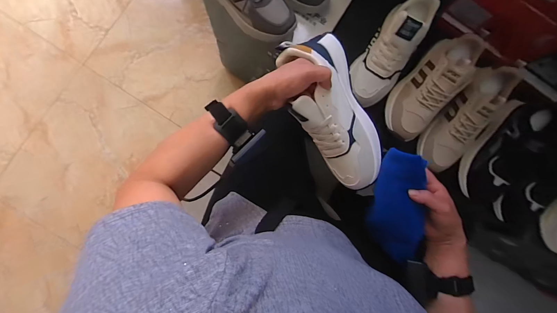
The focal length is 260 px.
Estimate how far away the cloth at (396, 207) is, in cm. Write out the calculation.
Opposite edges: (419, 155), (393, 259)
Actual span parallel to the image plane ~ 17.9 cm
Span in pixels = sqrt((419 - 393)**2 + (259 - 155)**2) = 107 px
Distance = focal length * actual span / span in pixels = 260 * 17.9 / 107 = 43.5 cm
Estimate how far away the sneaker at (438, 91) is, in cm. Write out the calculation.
Opposite edges: (478, 36), (388, 128)
Actual span parallel to the image plane ~ 27.8 cm
Span in pixels = sqrt((478 - 388)**2 + (128 - 36)**2) = 129 px
Distance = focal length * actual span / span in pixels = 260 * 27.8 / 129 = 56.0 cm
